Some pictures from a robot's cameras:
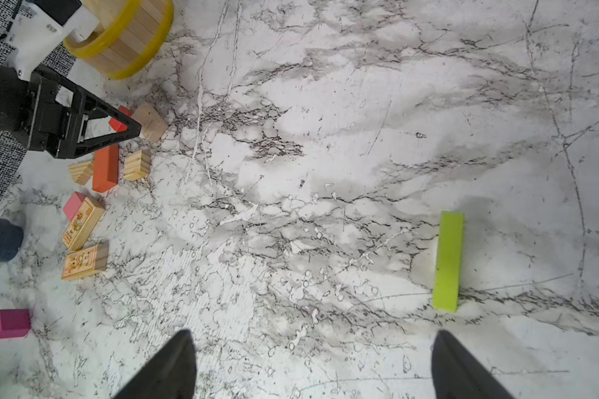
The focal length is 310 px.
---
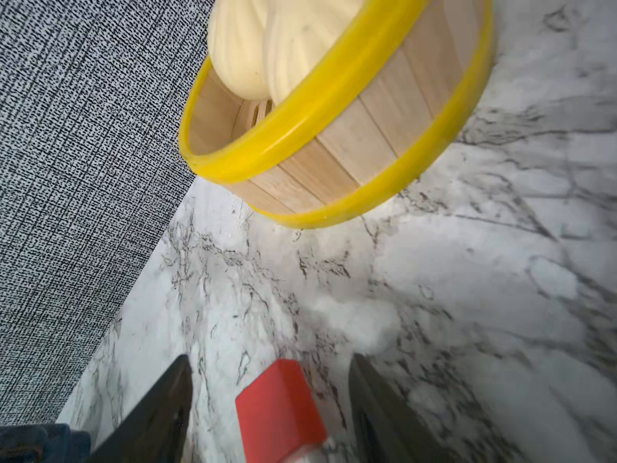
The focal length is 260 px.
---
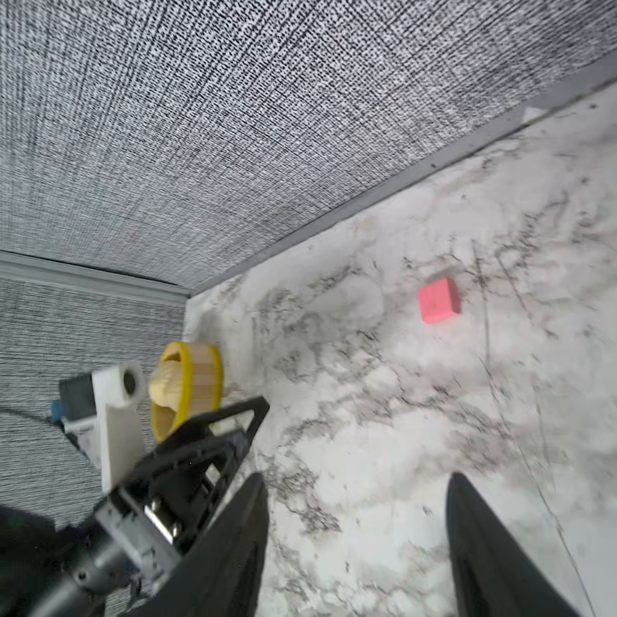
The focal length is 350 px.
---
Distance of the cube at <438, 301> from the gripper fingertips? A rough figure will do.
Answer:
Distance is 214 millimetres.
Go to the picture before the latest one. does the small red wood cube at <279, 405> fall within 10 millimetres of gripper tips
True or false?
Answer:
False.
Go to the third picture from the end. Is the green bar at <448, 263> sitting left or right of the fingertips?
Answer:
Looks like right.
